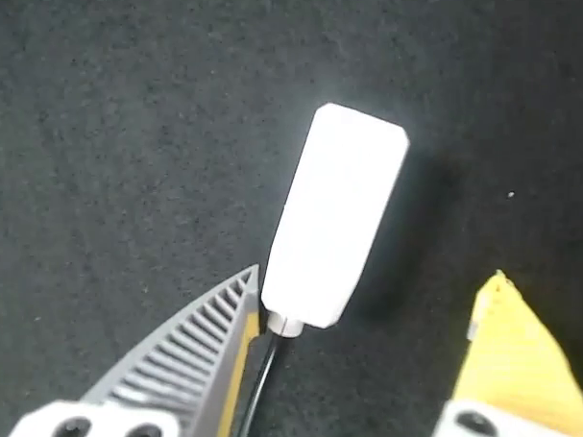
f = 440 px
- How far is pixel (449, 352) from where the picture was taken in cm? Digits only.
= 11.6
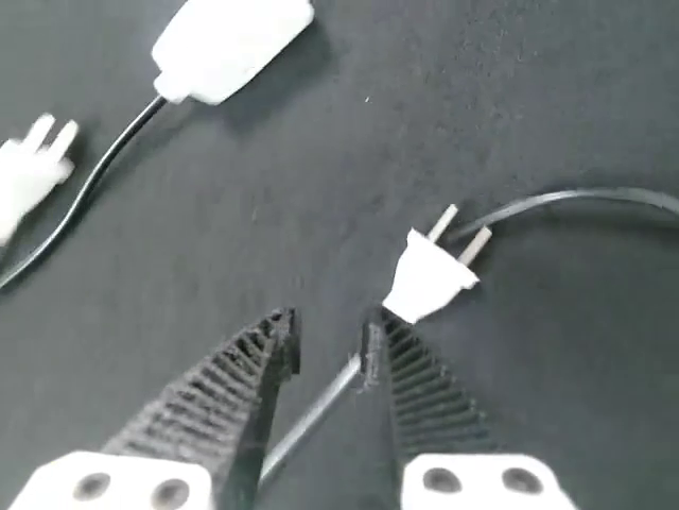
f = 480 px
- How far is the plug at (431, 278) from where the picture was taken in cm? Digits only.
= 16.4
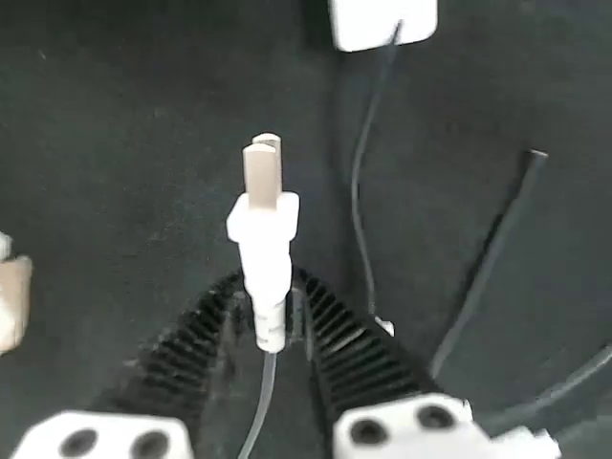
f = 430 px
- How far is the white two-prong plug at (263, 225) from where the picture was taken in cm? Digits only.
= 10.3
